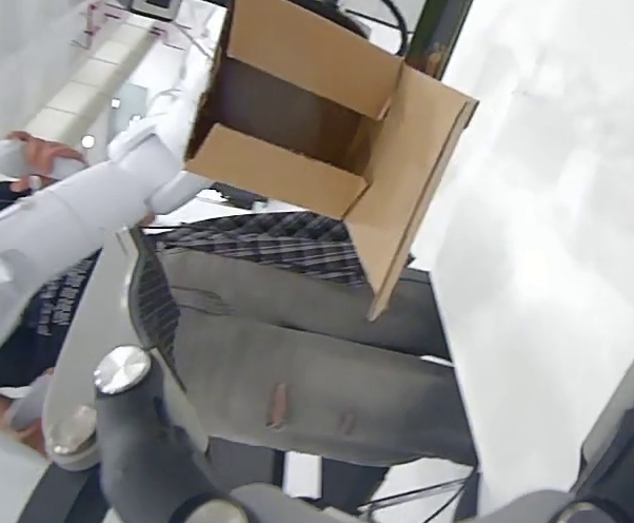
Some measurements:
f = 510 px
The spot at [239, 499] is how far from the camera?
1) 34 millimetres
2) 74 millimetres
2)
For the spot at [4, 8] and the spot at [611, 192], which is farther from the camera?
1) the spot at [4, 8]
2) the spot at [611, 192]
1)
The spot at [600, 282] is how far from the camera?
1) 667 millimetres
2) 152 millimetres
3) 318 millimetres
4) 1398 millimetres
3)
Which lies at the greater depth: the spot at [522, 370] or the spot at [131, 100]?
1) the spot at [522, 370]
2) the spot at [131, 100]
2)
I want to know how far the spot at [588, 510] is from the camera.
1) 60 millimetres
2) 29 millimetres
3) 42 millimetres
1)
Distance between the spot at [4, 8] and the spot at [611, 192] please
1) 6516 millimetres
2) 29084 millimetres
3) 13767 millimetres
4) 61444 millimetres
1)
Quick check: how far is the spot at [600, 282] from the spot at [131, 100]?
1) 3252 millimetres
2) 6195 millimetres
2)
Can you estimate how far the spot at [588, 510] is from the spot at [239, 499]?
1) 94 millimetres
2) 136 millimetres
3) 65 millimetres
4) 45 millimetres
4)
